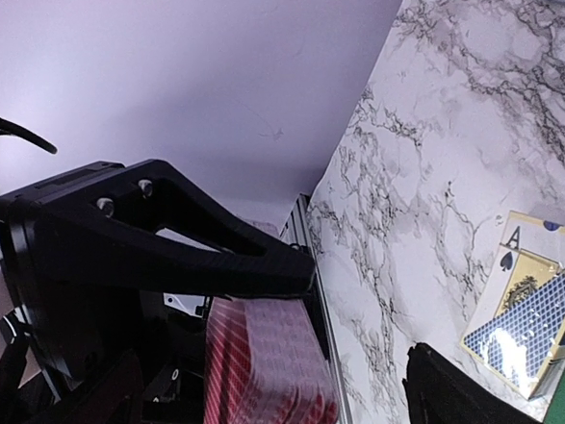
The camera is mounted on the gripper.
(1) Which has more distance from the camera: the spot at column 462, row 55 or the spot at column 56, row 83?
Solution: The spot at column 56, row 83.
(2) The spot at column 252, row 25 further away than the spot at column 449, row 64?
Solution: Yep.
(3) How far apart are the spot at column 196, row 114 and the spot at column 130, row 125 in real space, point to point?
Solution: 0.114m.
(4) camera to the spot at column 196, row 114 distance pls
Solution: 0.496m.
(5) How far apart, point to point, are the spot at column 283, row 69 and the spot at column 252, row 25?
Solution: 0.082m.
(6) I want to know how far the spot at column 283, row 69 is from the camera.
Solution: 0.464m.
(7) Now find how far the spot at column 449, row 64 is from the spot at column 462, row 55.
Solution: 0.019m.
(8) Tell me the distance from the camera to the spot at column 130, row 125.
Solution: 0.490m.
